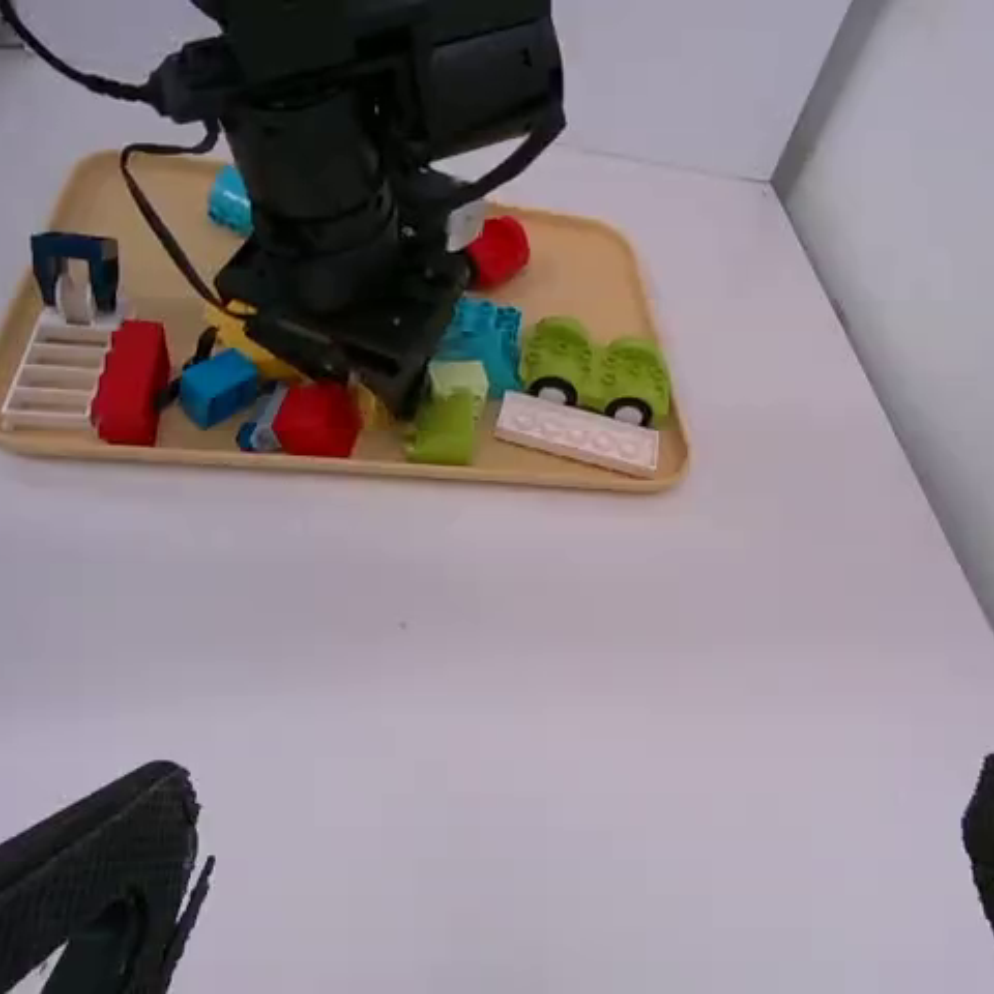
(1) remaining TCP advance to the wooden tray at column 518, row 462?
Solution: 0.359 m
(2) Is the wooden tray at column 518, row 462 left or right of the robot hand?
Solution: left
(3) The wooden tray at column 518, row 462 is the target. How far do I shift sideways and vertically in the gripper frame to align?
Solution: left by 0.039 m, then down by 0.108 m
